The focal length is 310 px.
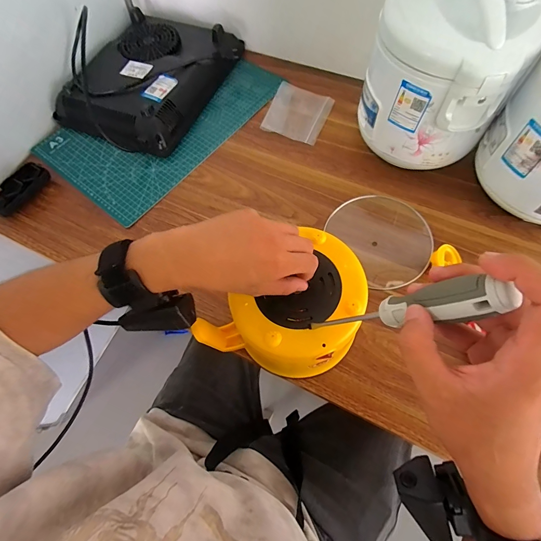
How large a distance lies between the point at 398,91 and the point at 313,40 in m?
0.353

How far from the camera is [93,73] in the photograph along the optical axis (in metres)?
0.646

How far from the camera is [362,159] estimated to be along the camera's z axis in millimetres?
562

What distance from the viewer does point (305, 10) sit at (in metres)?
0.628

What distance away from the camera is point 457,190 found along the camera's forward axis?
51.6cm

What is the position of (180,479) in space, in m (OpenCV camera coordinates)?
(-0.087, 0.202, 0.304)

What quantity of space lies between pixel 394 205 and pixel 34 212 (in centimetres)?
62.1

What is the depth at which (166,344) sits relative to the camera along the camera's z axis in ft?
3.846

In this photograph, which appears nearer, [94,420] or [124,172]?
[124,172]

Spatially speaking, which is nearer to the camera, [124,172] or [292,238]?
[292,238]

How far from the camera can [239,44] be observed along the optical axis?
69.0 cm

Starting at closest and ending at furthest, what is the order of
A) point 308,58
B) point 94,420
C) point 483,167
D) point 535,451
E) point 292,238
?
point 535,451 → point 292,238 → point 483,167 → point 308,58 → point 94,420

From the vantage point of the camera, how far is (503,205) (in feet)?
1.552

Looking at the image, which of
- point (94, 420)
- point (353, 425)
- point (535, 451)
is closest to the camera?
point (535, 451)

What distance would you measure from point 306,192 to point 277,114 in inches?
7.57

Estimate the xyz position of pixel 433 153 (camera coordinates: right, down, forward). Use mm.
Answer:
(253, -182, 482)

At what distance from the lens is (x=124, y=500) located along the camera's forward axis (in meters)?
0.261

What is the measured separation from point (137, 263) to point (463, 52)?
42.6cm

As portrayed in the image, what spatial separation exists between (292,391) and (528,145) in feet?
3.055

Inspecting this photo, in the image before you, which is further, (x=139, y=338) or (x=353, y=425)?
(x=139, y=338)

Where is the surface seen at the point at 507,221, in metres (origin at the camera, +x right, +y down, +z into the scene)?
(0.382, -0.079, 0.495)

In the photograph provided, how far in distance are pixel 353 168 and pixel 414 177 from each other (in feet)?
0.344

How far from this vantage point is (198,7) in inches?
25.99
